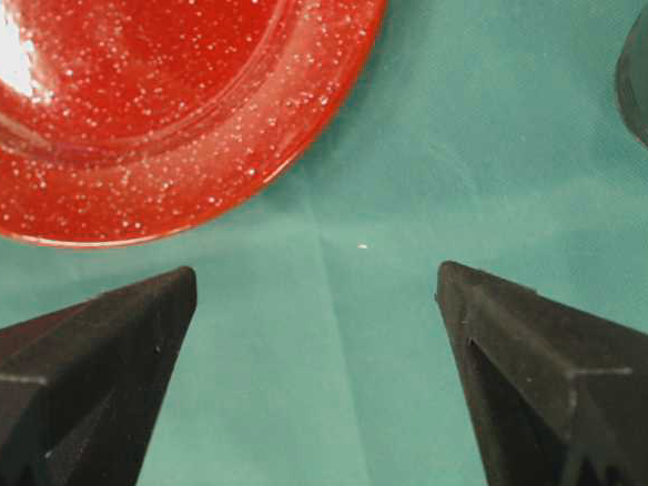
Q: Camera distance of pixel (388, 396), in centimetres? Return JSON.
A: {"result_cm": 29.7}
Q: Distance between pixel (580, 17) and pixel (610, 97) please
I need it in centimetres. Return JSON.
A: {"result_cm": 3.3}
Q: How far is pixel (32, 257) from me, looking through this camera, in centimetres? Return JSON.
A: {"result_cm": 32.1}
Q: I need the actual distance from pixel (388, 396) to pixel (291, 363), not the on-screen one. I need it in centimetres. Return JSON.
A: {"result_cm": 4.3}
